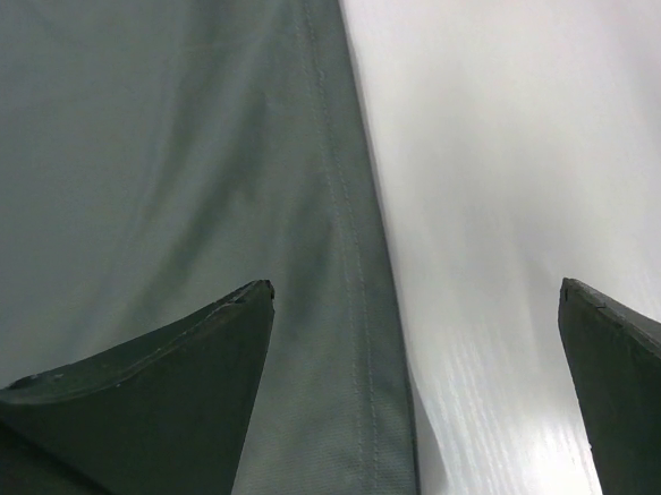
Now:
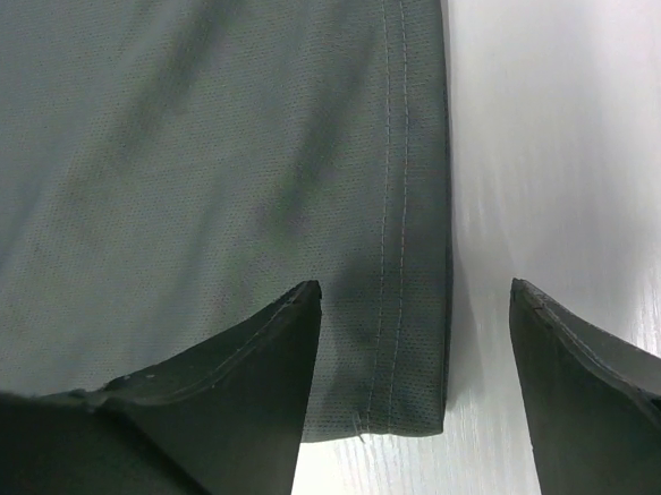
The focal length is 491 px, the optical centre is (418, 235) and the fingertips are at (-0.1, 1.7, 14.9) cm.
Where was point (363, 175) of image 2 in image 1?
[333, 329]
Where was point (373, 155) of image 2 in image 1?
[340, 313]
